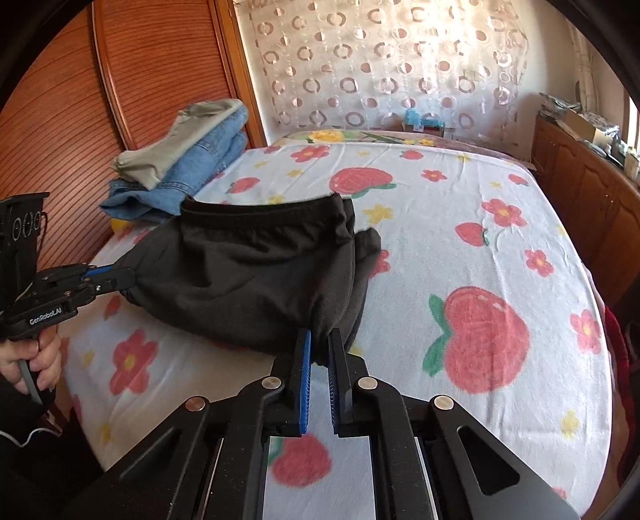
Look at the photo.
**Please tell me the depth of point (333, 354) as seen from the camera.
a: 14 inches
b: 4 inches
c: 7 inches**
b

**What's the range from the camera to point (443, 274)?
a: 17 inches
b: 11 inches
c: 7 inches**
c

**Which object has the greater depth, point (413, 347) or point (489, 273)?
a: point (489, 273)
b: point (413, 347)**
a

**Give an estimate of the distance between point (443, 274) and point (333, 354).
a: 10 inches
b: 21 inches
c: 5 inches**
c

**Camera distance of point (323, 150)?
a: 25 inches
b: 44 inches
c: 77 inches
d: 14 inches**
d

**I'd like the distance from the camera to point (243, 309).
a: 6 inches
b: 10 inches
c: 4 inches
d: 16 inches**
a

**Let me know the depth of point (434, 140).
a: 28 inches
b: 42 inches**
b

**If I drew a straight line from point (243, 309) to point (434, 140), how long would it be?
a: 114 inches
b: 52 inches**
b

